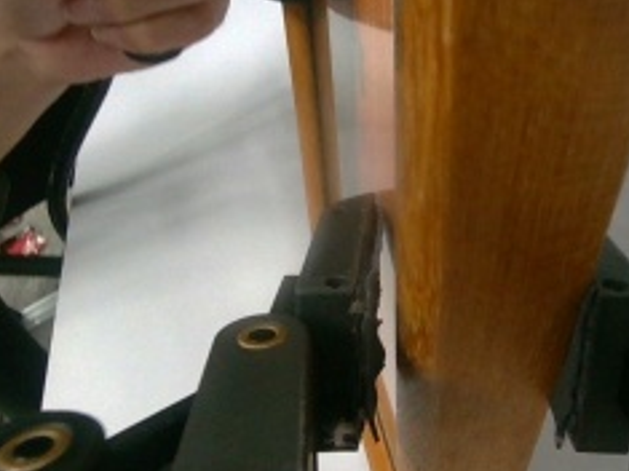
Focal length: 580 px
Operator: What distance separates the surface at (38, 464) from the surface at (250, 389)?
Options: 0.5cm | 1.0cm | 2.0cm
Robot: 2.0cm
Operator: What distance separates the surface at (319, 271) from the surface at (41, 384)?
Options: 7.4cm | 14.0cm | 26.7cm | 50.8cm
Robot: 50.8cm
Operator: What distance separates the surface at (568, 244) from the surface at (145, 239)?
Options: 11.6cm | 7.5cm | 18.0cm | 27.9cm
Robot: 27.9cm
Operator: Can you tell if the surface at (568, 244) is more than 4.4cm away from the camera?
Options: Yes | No
Robot: Yes
Operator: the surface at (41, 384) or the surface at (145, 239) nearer to camera
Options: the surface at (41, 384) | the surface at (145, 239)
Robot: the surface at (145, 239)
Operator: Between the surface at (132, 92) and the surface at (38, 464), which is nearer the lens?
Options: the surface at (132, 92) | the surface at (38, 464)
Robot: the surface at (38, 464)
Operator: How far does the camera sit from the surface at (250, 389)?
Options: 10.4cm | 6.4cm
Robot: 6.4cm
